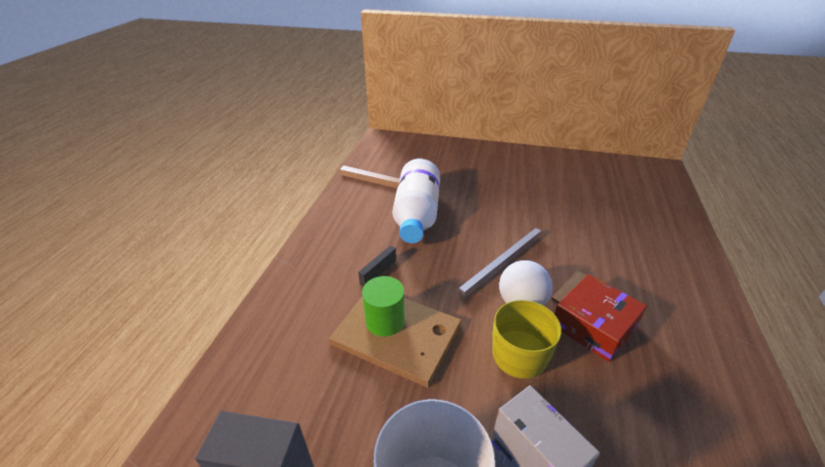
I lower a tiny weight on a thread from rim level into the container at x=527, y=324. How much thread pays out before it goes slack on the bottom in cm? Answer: About 4.4 centimeters
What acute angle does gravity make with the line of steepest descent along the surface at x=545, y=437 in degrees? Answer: About 90°
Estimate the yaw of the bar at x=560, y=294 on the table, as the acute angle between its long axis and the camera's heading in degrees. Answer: About 44°
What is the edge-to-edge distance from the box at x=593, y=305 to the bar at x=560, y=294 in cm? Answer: About 0.7 centimeters
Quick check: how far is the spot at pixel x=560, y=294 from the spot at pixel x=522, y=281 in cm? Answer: About 7.7 centimeters
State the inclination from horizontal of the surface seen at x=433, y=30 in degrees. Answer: About 90°
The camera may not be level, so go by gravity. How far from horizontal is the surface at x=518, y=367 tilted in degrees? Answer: About 85°
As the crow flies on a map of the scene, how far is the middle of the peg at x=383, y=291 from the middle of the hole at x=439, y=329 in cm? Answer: About 5.9 centimeters
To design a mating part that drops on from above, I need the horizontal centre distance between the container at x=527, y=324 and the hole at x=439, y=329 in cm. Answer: About 8.6 centimeters
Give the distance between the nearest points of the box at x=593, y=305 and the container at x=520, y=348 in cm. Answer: About 2.5 centimeters
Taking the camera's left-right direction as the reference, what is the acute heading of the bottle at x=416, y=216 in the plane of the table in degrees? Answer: About 84°
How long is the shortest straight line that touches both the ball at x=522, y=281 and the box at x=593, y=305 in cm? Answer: About 1.3 centimeters
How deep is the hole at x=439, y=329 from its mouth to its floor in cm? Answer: About 0.6 centimeters
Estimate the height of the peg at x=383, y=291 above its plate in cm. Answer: About 4.6 centimeters
